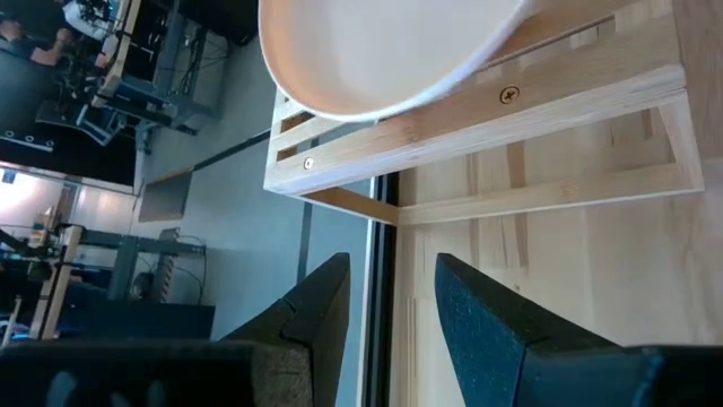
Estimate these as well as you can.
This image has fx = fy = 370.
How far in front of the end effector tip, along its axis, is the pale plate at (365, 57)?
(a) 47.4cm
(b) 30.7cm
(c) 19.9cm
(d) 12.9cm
d
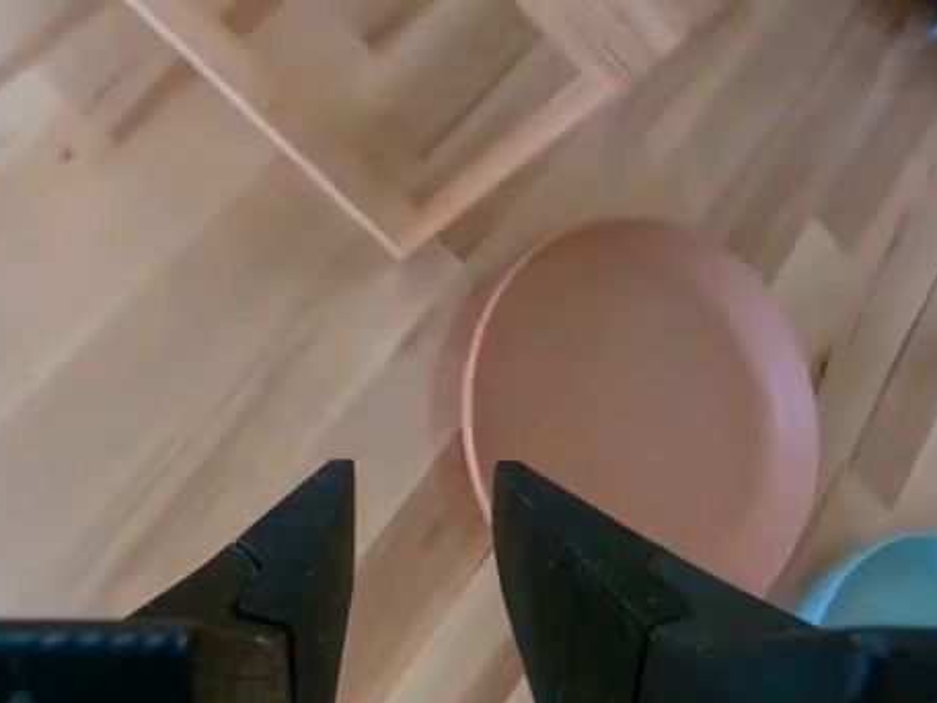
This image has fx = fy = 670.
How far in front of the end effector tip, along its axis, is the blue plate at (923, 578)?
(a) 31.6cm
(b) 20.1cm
b
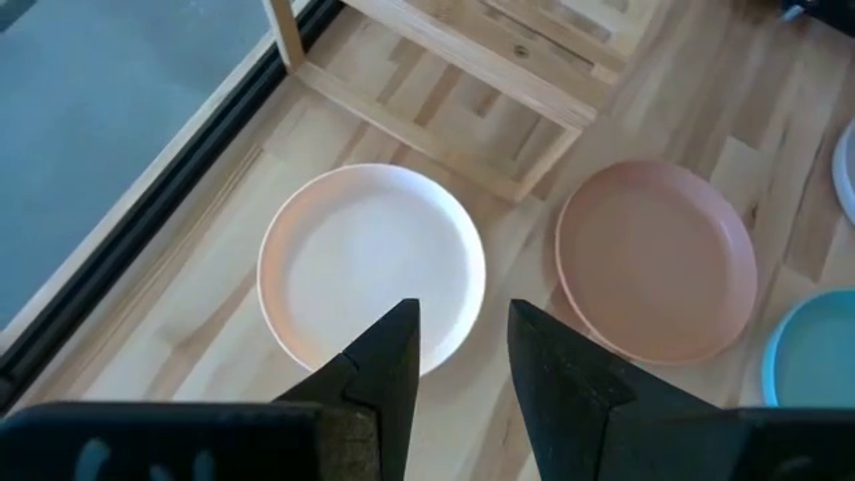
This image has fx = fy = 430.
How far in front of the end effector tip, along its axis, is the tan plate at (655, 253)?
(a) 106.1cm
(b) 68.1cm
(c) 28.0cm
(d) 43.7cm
c
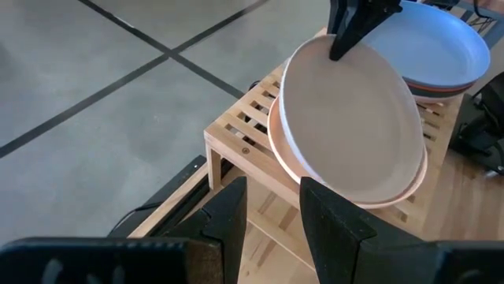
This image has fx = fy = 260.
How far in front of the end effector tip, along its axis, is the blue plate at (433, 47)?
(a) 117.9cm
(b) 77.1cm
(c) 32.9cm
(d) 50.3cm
c
